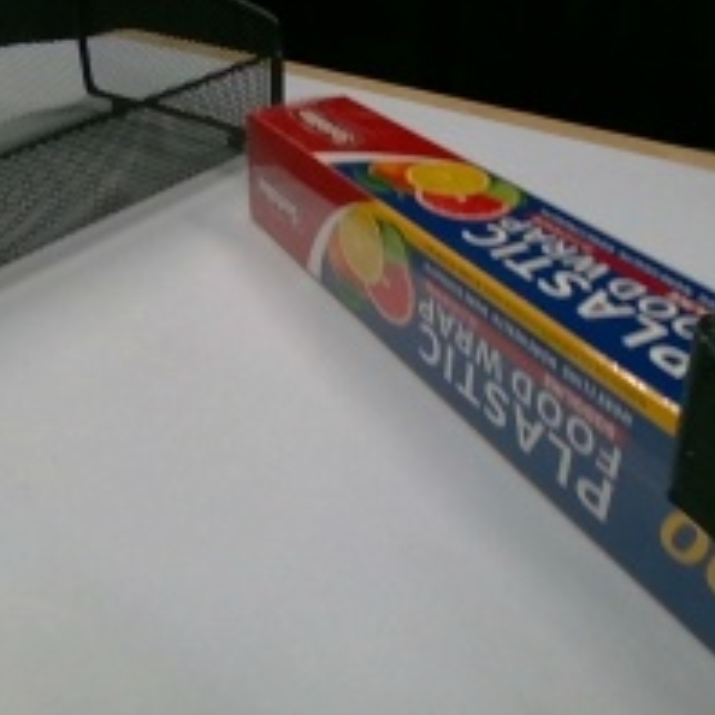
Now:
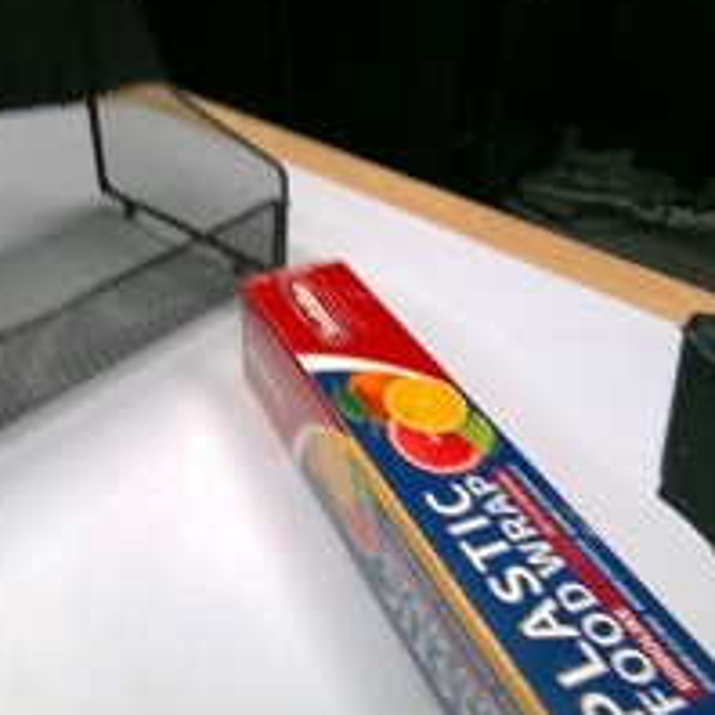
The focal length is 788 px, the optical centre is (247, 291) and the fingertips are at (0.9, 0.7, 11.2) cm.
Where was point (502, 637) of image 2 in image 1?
[561, 319]
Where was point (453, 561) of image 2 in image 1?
[500, 274]
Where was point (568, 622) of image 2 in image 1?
[623, 304]
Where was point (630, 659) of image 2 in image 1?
[689, 324]
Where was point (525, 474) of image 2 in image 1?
[557, 216]
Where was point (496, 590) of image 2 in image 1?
[546, 289]
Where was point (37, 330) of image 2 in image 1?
[29, 171]
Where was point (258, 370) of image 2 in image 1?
[268, 200]
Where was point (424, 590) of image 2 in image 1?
[470, 312]
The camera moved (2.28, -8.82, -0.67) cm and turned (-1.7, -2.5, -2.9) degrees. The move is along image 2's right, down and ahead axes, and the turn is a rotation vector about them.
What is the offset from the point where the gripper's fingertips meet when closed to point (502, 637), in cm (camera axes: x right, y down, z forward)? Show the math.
In image 1: (561, 319)
Lens distortion: small
With the camera's turn undone = (561, 319) rotated by (1.7, 2.5, 2.9) degrees = (600, 313)
Shift in y = 313 − 637 = -324 px
Pixels from centre = 313 − 291 = 22 px
Depth = (focal length × move down − pixels from centre × move ahead) ÷ shift = (788 × (-8.82) − 22 × (-0.67)) ÷ (-324) = (-6950.16 − (-14.74)) ÷ (-324) = -6935.42 ÷ (-324) = 21.4 cm
Right of the camera = (x − centre x) × depth ÷ focal length = (502 − 247) × 21.4 ÷ 788 = 6.9 cm
Down from the camera = (y − centre y) × depth ÷ focal length = (637 − 291) × 21.4 ÷ 788 = 9.4 cm
From the fingertips = (right, down, depth) − fingertips = (6.9, 9.4, 21.4) − (0.9, 0.7, 11.2) = (6.0, 8.7, 10.2) cm
Between the fingers? no
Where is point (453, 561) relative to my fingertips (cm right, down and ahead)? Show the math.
In image 1: (500, 274)
Lens distortion: small
With the camera's turn undone = (500, 274) rotated by (1.7, 2.5, 2.9) degrees = (540, 264)
Shift in y = 264 − 561 = -297 px
Pixels from centre = 264 − 291 = -27 px
Depth = (focal length × move down − pixels from centre × move ahead) ÷ shift = (788 × (-8.82) − (-27) × (-0.67)) ÷ (-297) = (-6950.16 − 18.09) ÷ (-297) = -6968.25 ÷ (-297) = 23.5 cm
Right of the camera = (x − centre x) × depth ÷ focal length = (453 − 247) × 23.5 ÷ 788 = 6.1 cm
Down from the camera = (y − centre y) × depth ÷ focal length = (561 − 291) × 23.5 ÷ 788 = 8.1 cm
From the fingertips = (right, down, depth) − fingertips = (6.1, 8.1, 23.5) − (0.9, 0.7, 11.2) = (5.2, 7.4, 12.3) cm
Between the fingers? no
